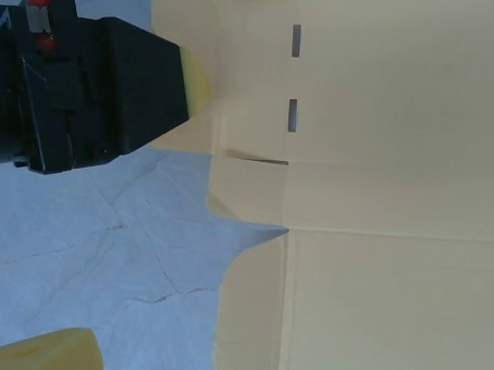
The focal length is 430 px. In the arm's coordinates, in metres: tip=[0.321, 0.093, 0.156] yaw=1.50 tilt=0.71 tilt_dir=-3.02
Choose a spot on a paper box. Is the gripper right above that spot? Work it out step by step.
Paper box: pixel (398, 69)
Spot straight below the gripper: (356, 314)
Gap right in the picture ≈ 0.032 m
Gap up in the picture ≈ 0.141 m
Picture right, in the arm's axes = (cos(yaw), sin(yaw)) = (cos(1.50), sin(1.50)) = (0.071, 0.997)
Picture up, in the arm's axes = (-sin(yaw), cos(yaw)) = (-0.997, 0.071)
Move = gap right × picture right + gap up × picture up = 0.032 × (0.071, 0.997) + 0.141 × (-0.997, 0.071) = (-0.138, 0.042) m
Target = tip + move = (0.321, 0.093) + (-0.138, 0.042) = (0.183, 0.135) m
Distance to move = √((-0.138)² + 0.042²) = 0.144 m
Lined up (within 0.02 m)? 0.144 ≥ 0.02, so no
